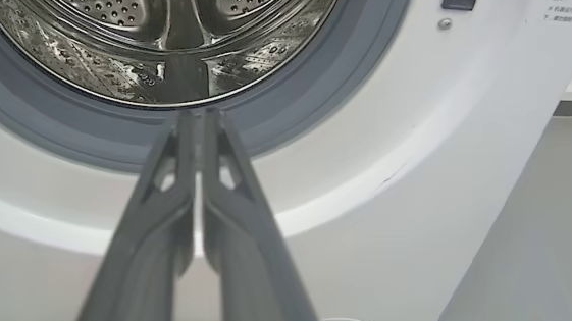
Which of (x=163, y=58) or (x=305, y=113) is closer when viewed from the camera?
(x=305, y=113)

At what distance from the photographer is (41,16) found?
0.653m

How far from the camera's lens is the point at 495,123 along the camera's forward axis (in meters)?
0.407

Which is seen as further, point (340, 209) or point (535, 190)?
point (535, 190)

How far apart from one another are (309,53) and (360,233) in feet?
0.537

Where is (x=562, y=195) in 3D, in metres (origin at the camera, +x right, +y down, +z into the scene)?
(0.493, 0.059, 1.002)

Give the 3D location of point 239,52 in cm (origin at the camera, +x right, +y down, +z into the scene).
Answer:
(-6.9, -15.7, 72.6)

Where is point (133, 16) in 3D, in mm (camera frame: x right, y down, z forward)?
(-226, -211, 704)

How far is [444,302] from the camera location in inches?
22.01

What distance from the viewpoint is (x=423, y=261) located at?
0.505 metres

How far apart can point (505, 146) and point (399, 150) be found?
0.080 m

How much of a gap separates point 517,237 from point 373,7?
2.195 ft

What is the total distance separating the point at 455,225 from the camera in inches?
18.89

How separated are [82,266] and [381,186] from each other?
0.873 ft

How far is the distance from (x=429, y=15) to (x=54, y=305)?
41.3cm

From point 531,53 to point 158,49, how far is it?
52.5 cm

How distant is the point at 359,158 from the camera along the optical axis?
434 mm

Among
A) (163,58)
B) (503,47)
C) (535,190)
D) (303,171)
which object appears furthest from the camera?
(535,190)

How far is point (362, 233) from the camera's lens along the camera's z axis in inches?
18.25

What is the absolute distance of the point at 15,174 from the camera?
1.275 feet

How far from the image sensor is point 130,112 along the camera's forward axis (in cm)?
44.5

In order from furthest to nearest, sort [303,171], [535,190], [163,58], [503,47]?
[535,190] > [163,58] > [303,171] > [503,47]

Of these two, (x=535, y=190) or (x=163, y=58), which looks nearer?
(x=163, y=58)
